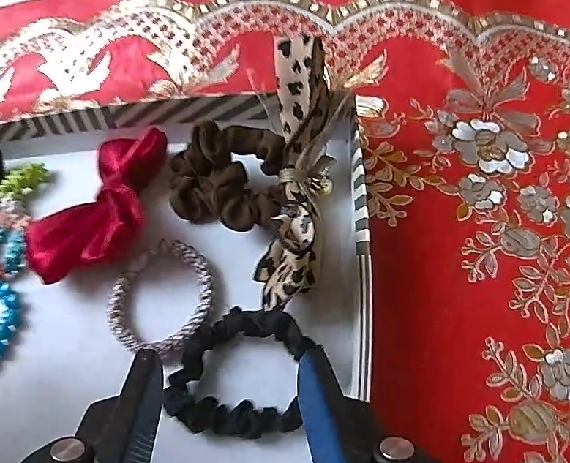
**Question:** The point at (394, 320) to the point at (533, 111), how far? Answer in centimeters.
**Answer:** 18.5 cm

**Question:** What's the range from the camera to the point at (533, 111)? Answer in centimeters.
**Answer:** 27.0 cm

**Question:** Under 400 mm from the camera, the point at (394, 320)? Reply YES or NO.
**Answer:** YES

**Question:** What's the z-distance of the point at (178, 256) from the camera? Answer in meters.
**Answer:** 0.228 m

